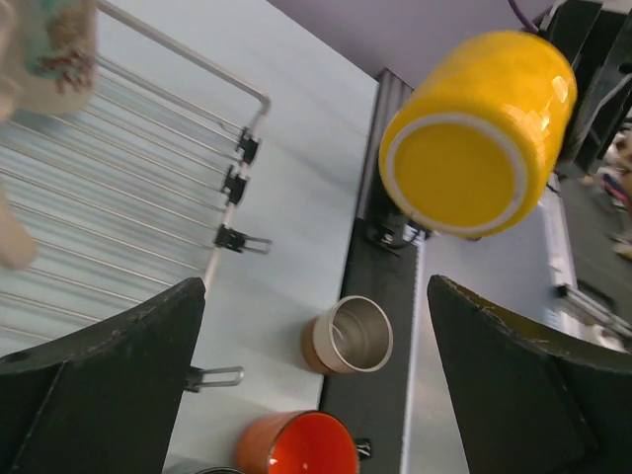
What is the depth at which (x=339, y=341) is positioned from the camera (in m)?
0.46

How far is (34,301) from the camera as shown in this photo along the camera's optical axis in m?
0.33

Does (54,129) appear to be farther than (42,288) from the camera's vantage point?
Yes

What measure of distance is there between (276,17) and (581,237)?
129.52 inches

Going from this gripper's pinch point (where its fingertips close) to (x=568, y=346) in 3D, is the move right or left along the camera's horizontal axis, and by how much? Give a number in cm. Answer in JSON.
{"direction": "right", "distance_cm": 5.4}

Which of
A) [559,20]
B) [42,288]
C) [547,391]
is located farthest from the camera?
[42,288]

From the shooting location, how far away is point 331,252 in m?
0.53

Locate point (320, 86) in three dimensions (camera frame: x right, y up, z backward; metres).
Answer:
(0.002, 0.259, -0.650)

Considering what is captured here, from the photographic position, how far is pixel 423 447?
18.85 inches

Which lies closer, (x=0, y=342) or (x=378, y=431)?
(x=0, y=342)

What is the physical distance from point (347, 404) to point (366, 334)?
86mm

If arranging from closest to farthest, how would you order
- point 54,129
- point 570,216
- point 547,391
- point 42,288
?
point 547,391
point 42,288
point 54,129
point 570,216

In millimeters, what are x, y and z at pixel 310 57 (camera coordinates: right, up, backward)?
(-16, 316, -667)

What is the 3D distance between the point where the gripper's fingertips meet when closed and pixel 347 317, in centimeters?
30.9

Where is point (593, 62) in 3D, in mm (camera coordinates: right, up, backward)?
(169, 109, -235)

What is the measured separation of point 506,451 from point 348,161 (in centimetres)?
55.5

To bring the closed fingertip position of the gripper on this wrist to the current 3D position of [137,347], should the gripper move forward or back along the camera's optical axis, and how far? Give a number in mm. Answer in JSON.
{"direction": "back", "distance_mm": 54}

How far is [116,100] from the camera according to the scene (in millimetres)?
439

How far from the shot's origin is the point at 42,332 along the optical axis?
12.71 inches

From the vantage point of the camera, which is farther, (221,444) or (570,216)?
(570,216)

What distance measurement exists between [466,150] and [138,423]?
171mm

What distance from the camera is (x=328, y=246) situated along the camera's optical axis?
1.728 ft

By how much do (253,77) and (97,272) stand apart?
0.36 meters

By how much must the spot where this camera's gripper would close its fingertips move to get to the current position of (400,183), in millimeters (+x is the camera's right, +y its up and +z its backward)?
(47, 49, -64)

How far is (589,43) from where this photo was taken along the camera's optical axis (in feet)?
0.79

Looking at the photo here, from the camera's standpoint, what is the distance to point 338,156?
0.61 metres
